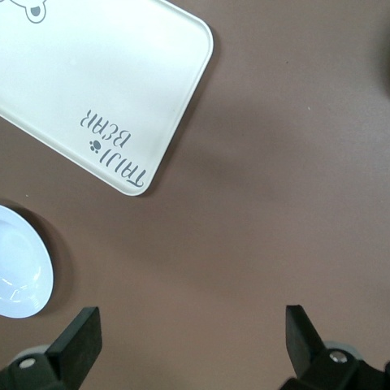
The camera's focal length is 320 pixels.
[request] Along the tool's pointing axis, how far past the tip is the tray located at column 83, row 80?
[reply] 13.0 in
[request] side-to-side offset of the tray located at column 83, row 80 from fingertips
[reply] 7.2 in left
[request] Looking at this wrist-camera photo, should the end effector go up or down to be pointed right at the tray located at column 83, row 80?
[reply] up
